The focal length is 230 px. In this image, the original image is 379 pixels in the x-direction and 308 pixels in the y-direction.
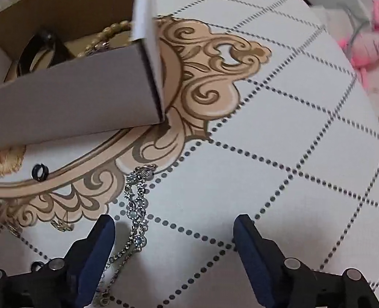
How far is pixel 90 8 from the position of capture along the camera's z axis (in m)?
0.156

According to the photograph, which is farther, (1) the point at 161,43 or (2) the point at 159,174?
(1) the point at 161,43

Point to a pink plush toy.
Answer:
[373, 40]

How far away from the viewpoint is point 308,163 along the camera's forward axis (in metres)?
0.134

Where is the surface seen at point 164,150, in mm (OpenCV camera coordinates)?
(-15, -2, 139)

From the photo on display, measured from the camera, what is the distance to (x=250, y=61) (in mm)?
164

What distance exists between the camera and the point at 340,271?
0.353ft

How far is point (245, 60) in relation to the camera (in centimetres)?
16.5

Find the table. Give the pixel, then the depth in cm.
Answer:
(285, 168), 13.3 cm

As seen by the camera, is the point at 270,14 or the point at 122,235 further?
the point at 270,14

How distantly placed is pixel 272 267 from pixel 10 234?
16.8cm

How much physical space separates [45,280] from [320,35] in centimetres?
27.4

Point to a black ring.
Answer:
[41, 173]

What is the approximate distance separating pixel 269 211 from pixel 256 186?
1.7 cm

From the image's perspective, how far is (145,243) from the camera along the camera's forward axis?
0.393 ft

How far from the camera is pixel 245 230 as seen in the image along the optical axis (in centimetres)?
9.7

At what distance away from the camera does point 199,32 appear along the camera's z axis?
178mm

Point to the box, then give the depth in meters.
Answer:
[58, 99], 0.103 meters

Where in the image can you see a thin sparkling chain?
(137, 205)

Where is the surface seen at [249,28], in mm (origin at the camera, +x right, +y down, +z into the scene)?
(57, -115, 180)

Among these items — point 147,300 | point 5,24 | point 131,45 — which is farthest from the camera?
point 5,24
